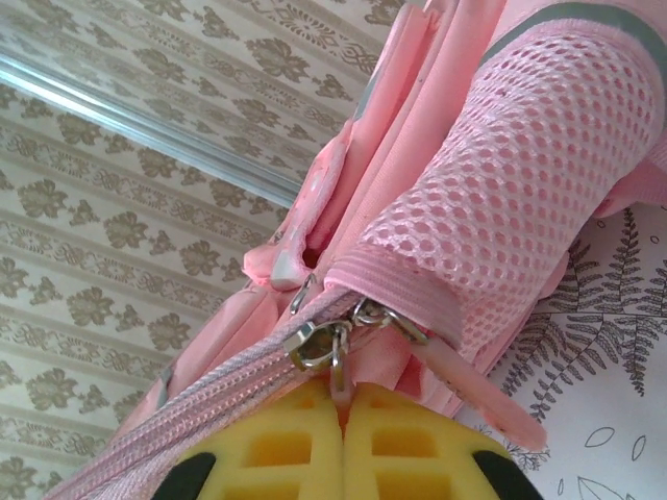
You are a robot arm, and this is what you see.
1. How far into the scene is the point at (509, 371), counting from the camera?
7.7 in, roughly.
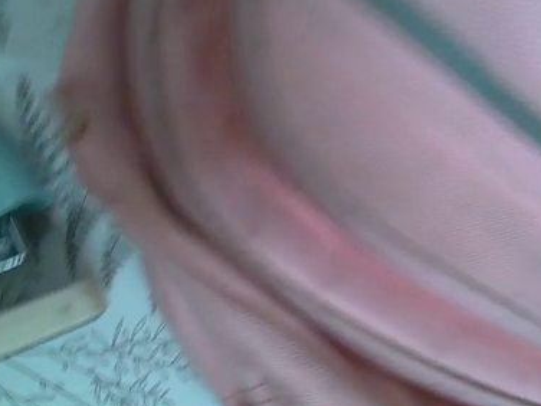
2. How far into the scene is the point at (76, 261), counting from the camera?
7.8 in, roughly.
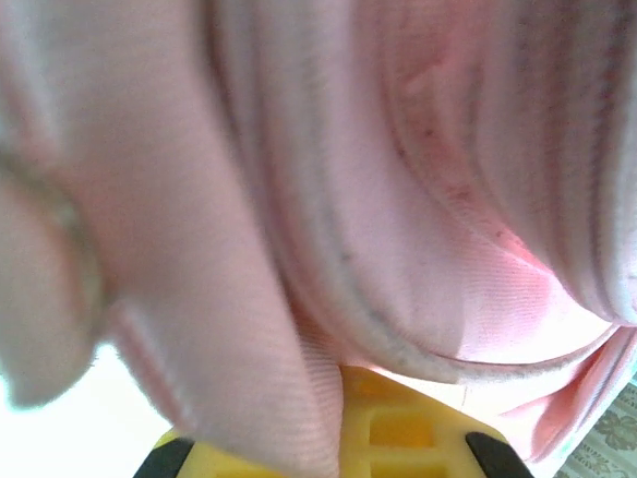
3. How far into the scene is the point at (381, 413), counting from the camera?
2.8 in, roughly.
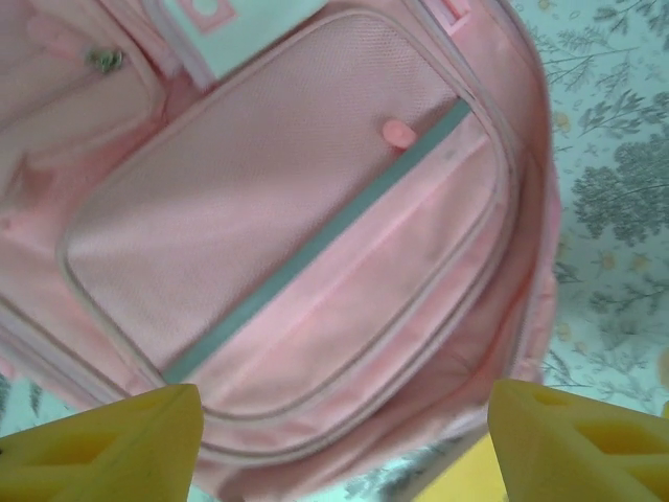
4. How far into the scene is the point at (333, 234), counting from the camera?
7.7 in, roughly.
